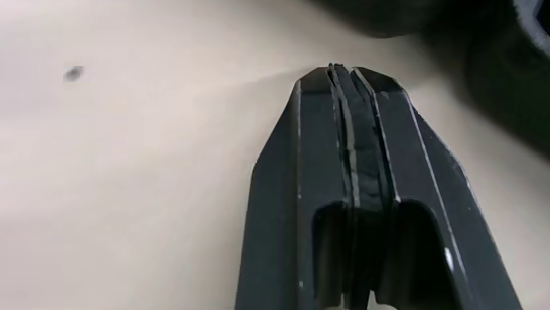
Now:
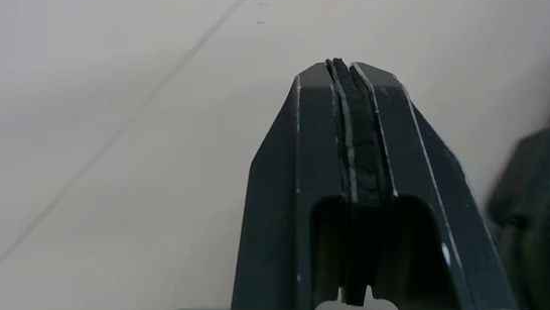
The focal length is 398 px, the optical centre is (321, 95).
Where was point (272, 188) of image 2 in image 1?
on the gripper
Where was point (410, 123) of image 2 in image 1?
on the gripper
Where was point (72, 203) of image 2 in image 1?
out of view
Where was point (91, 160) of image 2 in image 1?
out of view
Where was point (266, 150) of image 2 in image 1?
on the gripper
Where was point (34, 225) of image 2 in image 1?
out of view
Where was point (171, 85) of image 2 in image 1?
out of view
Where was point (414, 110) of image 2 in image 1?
on the gripper
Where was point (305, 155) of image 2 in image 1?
on the gripper
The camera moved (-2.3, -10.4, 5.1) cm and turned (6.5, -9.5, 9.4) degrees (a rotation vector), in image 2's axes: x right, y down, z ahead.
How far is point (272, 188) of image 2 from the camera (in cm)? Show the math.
In image 1: it moves with the camera, so can't triangulate
Depth by eye ≈ 5.8 cm
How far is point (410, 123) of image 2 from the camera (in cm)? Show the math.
In image 1: it moves with the camera, so can't triangulate
Depth by eye ≈ 6.5 cm
